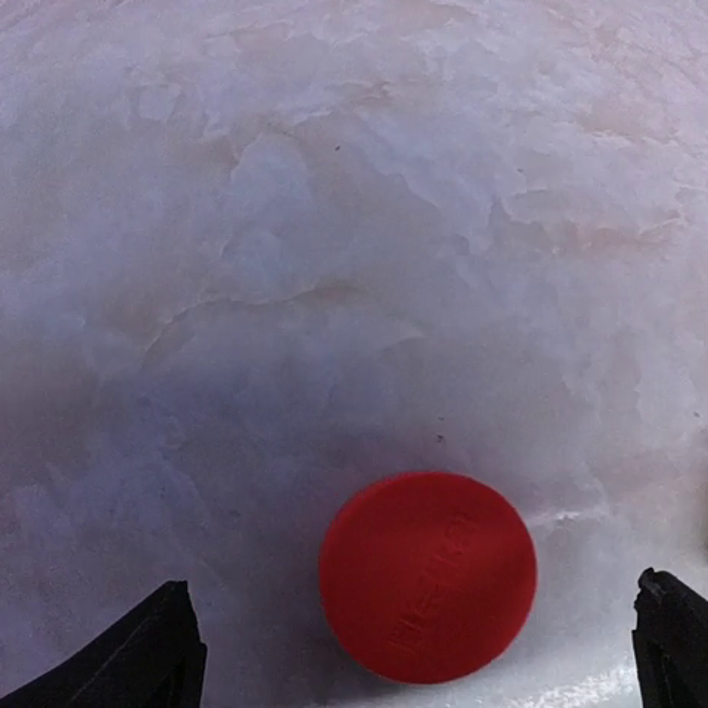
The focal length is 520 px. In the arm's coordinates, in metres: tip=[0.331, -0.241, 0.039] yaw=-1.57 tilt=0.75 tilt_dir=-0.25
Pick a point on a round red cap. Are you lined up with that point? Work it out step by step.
Round red cap: at (427, 556)
Spot straight below the gripper: (404, 601)
Gap right in the picture ~ 0.005 m
Gap up in the picture ~ 0.010 m
Picture right, in the arm's axes = (cos(yaw), sin(yaw)) = (cos(-1.57), sin(-1.57)) = (0.001, -1.000)
Picture up, in the arm's axes = (-sin(yaw), cos(yaw)) = (1.000, 0.001)
Move = gap right * picture right + gap up * picture up = 0.005 * (0.001, -1.000) + 0.010 * (1.000, 0.001) = (0.010, -0.005) m
Target = tip + move = (0.331, -0.241) + (0.010, -0.005) = (0.341, -0.246) m
Distance to move = sqrt(0.010**2 + (-0.005)**2) = 0.011 m
Lined up (within 0.02 m)? 0.011 < 0.02, so yes
